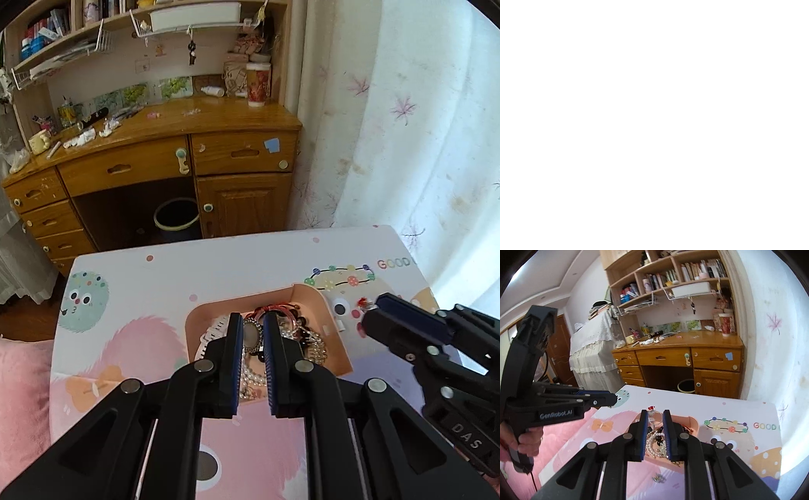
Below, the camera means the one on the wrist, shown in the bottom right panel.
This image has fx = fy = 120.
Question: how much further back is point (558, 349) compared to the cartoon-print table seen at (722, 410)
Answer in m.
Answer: approx. 2.07 m

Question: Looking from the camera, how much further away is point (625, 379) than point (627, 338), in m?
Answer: approx. 0.17 m

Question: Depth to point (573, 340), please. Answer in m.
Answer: approx. 1.83 m

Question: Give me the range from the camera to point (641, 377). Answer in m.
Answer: approx. 1.15 m

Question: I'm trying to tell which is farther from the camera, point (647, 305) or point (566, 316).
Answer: point (566, 316)

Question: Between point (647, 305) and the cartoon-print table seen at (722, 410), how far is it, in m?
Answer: approx. 1.01 m

